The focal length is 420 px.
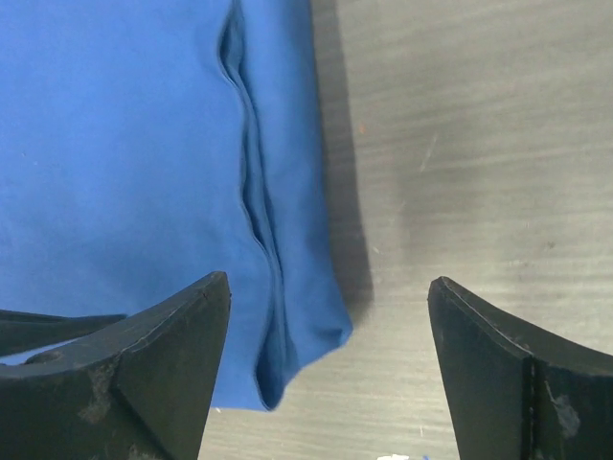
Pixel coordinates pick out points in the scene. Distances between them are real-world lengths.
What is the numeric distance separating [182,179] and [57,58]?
159 millimetres

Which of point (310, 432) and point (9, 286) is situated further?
point (9, 286)

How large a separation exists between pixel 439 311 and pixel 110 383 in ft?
0.32

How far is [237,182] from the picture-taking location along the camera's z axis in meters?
0.26

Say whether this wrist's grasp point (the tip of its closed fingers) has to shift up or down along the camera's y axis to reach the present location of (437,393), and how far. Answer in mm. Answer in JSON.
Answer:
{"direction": "down", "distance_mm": 102}

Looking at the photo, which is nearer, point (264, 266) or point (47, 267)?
point (264, 266)

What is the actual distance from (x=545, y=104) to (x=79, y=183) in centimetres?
34.8

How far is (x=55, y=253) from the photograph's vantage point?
0.36 meters

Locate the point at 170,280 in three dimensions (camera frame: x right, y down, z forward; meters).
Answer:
(-0.095, 0.036, 0.300)

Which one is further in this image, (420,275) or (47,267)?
(47,267)

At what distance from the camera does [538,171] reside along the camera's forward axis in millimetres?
261

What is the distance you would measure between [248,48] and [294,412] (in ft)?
0.94

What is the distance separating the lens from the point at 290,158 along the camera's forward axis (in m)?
0.26

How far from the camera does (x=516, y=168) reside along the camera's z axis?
26.7 centimetres

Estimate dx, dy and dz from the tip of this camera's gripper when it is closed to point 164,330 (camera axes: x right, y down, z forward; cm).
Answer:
(-4.0, 0.3, -5.3)

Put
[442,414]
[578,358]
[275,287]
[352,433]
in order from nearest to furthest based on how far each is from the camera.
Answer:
[578,358], [275,287], [442,414], [352,433]

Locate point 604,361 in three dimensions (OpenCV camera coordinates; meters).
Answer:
(0.053, 0.023, 0.068)

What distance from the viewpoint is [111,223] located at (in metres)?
0.33

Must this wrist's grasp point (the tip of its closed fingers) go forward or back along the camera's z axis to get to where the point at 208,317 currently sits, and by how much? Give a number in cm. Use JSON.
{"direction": "back", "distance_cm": 2.1}

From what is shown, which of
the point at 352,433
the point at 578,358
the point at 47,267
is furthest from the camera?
the point at 47,267

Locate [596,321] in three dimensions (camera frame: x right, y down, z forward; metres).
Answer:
(0.187, 0.059, 0.252)

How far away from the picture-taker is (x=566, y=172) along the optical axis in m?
0.25

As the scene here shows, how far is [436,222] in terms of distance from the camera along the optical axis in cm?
29.2

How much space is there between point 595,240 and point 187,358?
25.8cm

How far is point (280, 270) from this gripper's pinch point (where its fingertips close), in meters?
0.11

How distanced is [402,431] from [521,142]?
23.1 cm

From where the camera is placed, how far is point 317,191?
27.0 centimetres
